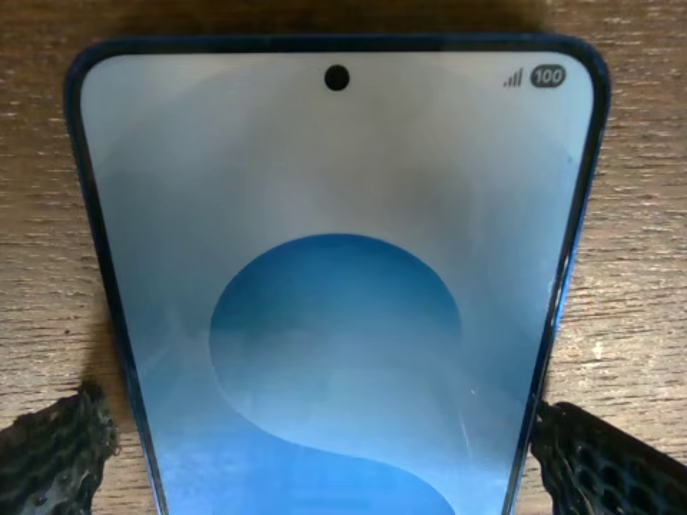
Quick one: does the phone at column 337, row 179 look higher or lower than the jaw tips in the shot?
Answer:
Higher
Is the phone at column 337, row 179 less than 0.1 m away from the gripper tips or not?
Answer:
Yes
